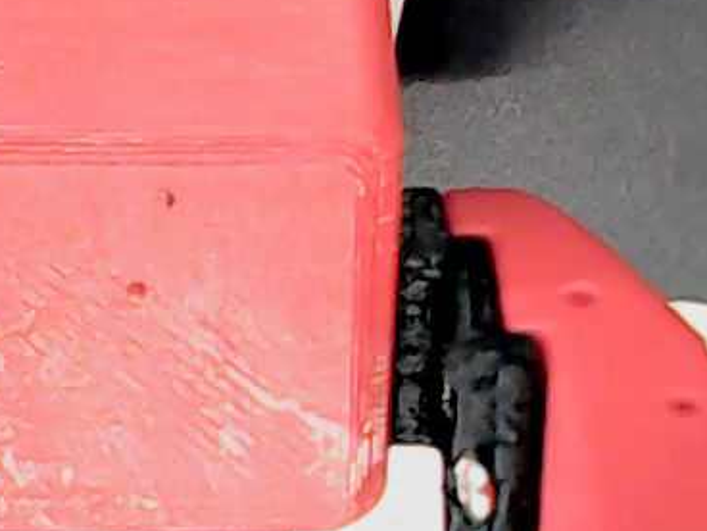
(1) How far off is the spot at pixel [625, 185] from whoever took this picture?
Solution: Roughly 0.057 m.
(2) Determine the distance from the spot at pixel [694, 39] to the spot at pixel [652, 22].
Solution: Roughly 0.002 m.
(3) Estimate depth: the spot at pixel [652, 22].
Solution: Roughly 0.054 m.
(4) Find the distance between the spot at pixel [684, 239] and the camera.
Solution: Roughly 0.058 m.
